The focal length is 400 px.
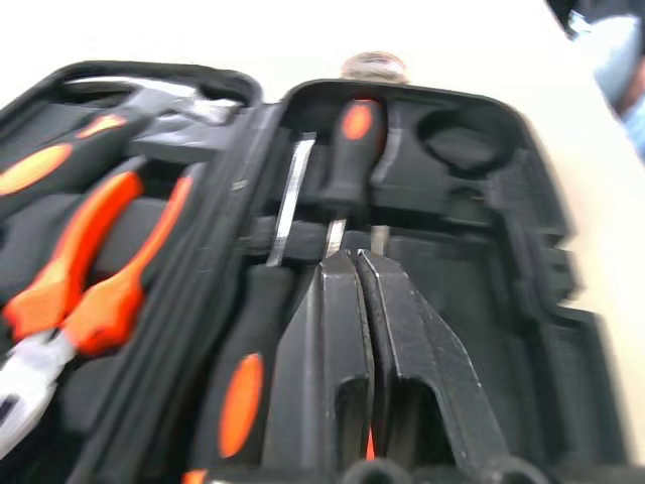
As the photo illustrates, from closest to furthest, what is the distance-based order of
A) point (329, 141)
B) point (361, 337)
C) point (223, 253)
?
point (361, 337) < point (223, 253) < point (329, 141)

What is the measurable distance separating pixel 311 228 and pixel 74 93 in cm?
18.1

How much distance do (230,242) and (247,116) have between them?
0.301 ft

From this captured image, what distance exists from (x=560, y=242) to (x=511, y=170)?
0.154ft

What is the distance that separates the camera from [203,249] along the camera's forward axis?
0.504ft

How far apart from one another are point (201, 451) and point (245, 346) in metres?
0.03

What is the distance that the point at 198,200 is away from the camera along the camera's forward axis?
17.4 cm

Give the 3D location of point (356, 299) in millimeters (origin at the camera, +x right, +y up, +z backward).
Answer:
(6, -9, -68)

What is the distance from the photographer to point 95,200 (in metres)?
0.17

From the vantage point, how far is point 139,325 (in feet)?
0.44

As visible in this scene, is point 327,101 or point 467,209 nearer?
point 467,209

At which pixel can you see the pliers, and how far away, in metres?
(106, 311), 0.137 metres

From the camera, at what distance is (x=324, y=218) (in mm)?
177

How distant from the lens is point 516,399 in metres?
0.14

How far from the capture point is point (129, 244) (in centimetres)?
16.8

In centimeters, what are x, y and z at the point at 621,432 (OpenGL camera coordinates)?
(8.7, -5.4, -11.5)

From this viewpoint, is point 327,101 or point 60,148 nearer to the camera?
point 60,148

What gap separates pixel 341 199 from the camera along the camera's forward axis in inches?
7.03
